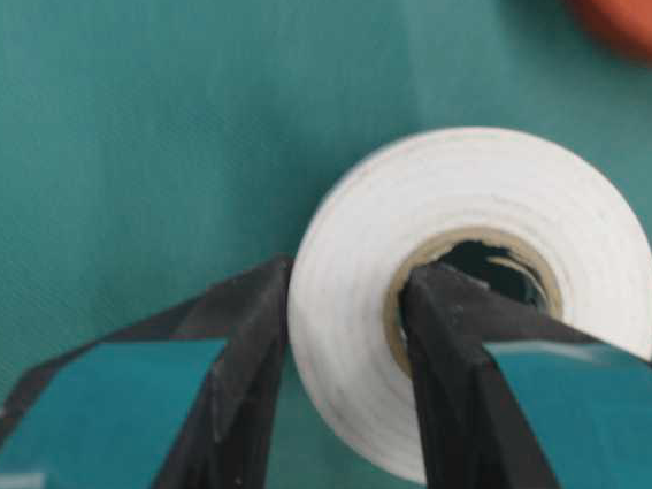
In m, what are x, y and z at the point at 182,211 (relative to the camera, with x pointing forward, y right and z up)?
(0.177, -0.035, 0.008)

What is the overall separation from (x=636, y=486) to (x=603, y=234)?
6.9cm

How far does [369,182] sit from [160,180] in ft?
0.216

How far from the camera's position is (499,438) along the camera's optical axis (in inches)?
3.12

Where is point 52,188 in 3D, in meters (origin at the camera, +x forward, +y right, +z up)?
(0.177, -0.066, 0.014)

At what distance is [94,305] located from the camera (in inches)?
7.05

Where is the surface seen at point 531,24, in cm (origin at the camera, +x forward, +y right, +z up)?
(17.3, 4.9, 5.2)

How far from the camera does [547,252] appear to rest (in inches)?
5.11

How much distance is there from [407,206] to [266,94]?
60 millimetres

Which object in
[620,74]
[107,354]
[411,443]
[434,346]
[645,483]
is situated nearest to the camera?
[645,483]

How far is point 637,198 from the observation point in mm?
177

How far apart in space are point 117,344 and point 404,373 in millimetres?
57

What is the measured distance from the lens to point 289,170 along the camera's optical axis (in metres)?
0.176

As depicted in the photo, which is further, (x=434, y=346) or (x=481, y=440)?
(x=434, y=346)

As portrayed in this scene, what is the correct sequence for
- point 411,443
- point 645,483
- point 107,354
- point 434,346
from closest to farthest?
point 645,483 → point 107,354 → point 434,346 → point 411,443

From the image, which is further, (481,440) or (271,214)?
(271,214)

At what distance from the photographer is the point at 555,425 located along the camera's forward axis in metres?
0.078

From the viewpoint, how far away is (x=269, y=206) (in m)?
0.177

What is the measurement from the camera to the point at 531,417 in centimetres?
8.1

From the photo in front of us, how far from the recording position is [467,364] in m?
0.094

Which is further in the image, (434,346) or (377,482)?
(377,482)

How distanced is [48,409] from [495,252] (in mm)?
81

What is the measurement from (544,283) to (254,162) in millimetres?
77
